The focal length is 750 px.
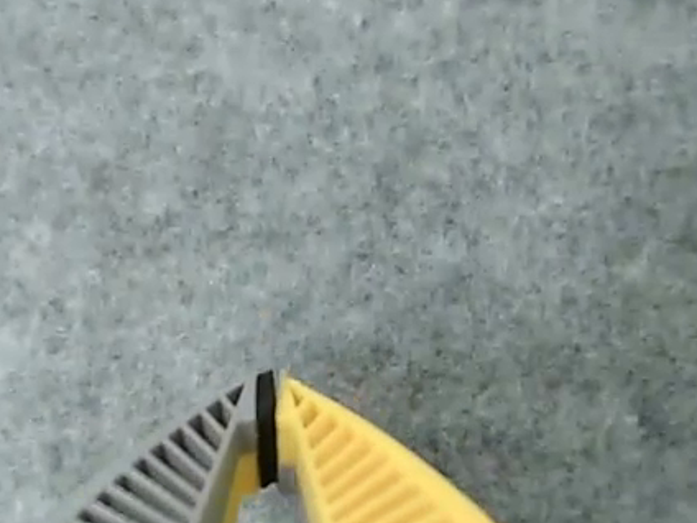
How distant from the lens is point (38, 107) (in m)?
0.143

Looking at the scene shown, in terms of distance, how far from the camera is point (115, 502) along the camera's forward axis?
0.096 metres

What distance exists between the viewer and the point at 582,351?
0.132 m

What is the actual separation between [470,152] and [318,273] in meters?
0.035

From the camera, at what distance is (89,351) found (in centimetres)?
13.7

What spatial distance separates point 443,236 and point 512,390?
3.0 cm

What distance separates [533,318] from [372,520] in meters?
0.052

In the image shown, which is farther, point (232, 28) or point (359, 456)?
point (232, 28)

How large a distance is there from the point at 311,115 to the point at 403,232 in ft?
0.091

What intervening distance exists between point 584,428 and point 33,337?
10.1cm

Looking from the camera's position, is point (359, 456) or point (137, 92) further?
point (137, 92)

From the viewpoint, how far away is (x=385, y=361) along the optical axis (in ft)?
0.439

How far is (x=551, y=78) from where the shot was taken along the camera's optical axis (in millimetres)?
137

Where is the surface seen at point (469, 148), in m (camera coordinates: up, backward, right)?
(0.020, -0.137, 0.022)

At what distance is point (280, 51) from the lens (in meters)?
0.141

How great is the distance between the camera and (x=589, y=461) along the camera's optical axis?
0.130m

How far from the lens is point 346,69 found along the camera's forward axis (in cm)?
13.9

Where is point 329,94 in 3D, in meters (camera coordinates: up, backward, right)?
(0.031, -0.139, -0.004)

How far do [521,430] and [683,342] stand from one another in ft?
0.101

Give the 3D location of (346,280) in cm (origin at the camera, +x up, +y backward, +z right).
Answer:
(-0.3, -13.6, 0.0)
